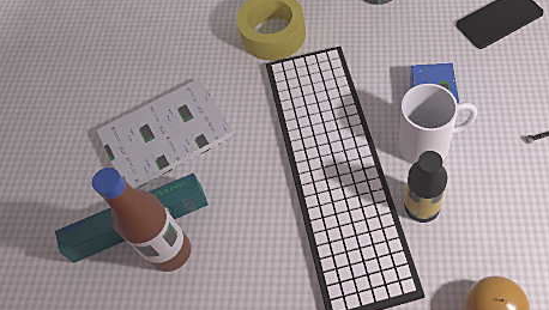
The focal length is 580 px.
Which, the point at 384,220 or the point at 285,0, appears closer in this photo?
the point at 384,220

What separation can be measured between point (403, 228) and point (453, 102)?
190 millimetres

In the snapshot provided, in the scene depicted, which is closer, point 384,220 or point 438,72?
point 384,220

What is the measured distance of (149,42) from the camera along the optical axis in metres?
1.046

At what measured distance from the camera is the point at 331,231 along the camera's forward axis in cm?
81.2

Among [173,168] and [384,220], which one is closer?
[384,220]

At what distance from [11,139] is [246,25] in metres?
0.415

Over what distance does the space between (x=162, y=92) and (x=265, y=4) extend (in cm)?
23.0

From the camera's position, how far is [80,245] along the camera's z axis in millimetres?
835

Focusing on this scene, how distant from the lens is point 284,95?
0.932m

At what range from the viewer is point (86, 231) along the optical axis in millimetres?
836

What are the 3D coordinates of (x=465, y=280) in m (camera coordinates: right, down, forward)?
(0.256, 0.169, 0.768)

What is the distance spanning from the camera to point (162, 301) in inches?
32.36

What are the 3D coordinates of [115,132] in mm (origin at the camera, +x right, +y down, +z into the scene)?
(-245, -36, 944)

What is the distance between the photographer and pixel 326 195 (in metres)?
0.839

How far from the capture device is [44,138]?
3.210 feet

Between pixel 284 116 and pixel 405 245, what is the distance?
27.5 cm
